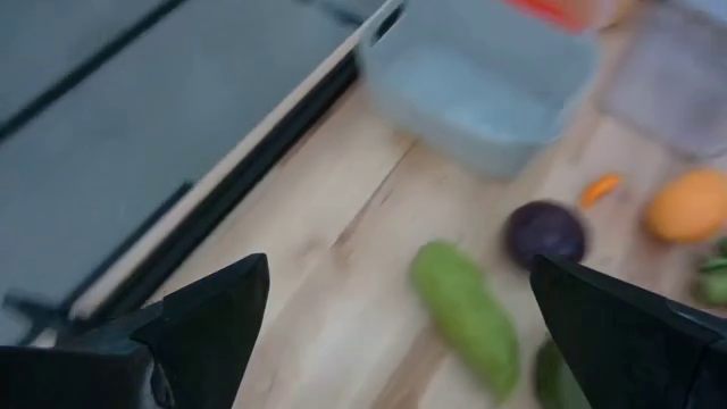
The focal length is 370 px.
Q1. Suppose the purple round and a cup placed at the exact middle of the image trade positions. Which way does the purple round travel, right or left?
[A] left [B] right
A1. A

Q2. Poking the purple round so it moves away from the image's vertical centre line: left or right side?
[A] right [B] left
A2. B

